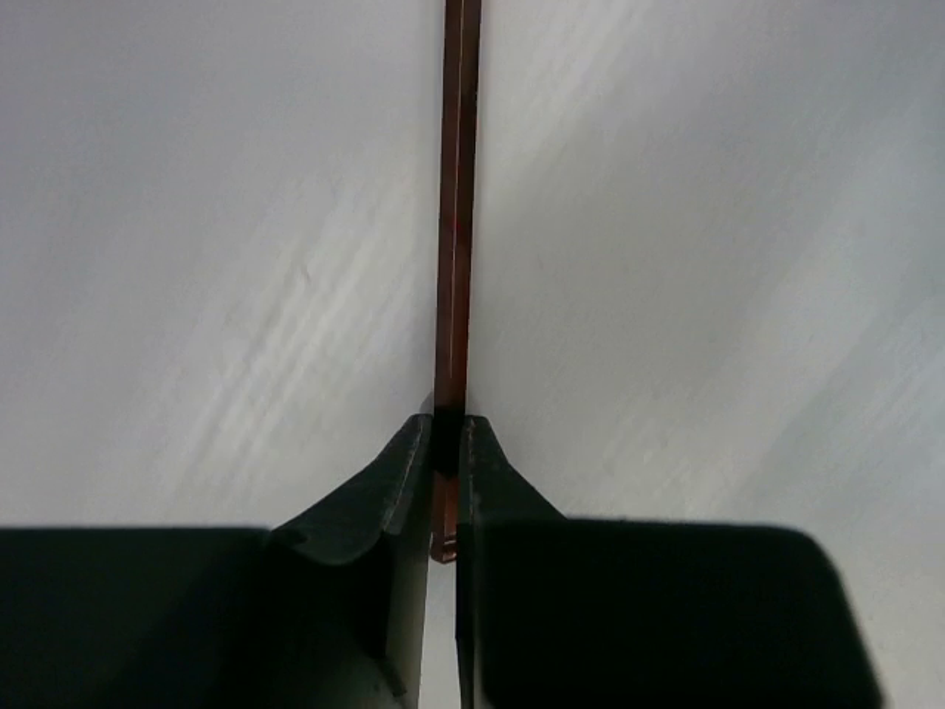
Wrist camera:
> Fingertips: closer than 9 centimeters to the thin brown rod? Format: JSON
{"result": true}
